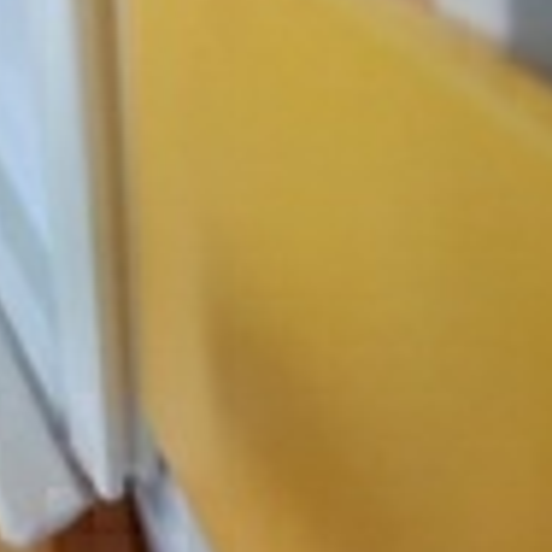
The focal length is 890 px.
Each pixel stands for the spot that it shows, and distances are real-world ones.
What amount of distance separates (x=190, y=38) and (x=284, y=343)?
2.4cm

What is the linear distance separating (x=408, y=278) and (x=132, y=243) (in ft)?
0.17

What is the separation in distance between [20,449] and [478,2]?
0.301ft

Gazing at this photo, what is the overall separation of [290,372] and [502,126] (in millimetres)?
31

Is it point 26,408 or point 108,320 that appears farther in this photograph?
point 26,408

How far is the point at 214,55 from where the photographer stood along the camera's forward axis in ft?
0.21

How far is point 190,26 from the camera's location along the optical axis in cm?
6.8

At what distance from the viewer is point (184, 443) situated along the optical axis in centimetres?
9.4

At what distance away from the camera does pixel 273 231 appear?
0.203 ft

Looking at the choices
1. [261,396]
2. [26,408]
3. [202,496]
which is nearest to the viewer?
[261,396]

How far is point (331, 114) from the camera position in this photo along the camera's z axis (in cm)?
5.1

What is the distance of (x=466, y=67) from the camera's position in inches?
1.59

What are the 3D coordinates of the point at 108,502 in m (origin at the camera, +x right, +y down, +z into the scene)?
(-0.024, 0.033, 0.128)

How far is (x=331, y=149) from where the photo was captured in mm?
52

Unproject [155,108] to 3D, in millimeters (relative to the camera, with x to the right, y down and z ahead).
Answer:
(-11, -15, 79)

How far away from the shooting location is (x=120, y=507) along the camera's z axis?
0.13 metres

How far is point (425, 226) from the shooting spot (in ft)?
0.15

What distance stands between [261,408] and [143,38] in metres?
0.03

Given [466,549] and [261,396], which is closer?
[466,549]

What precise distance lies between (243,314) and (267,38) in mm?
23

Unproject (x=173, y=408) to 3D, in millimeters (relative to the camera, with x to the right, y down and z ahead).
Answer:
(-11, 14, 95)

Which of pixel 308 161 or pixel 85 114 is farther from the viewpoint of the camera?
pixel 85 114

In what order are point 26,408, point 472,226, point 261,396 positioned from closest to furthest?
point 472,226 → point 261,396 → point 26,408
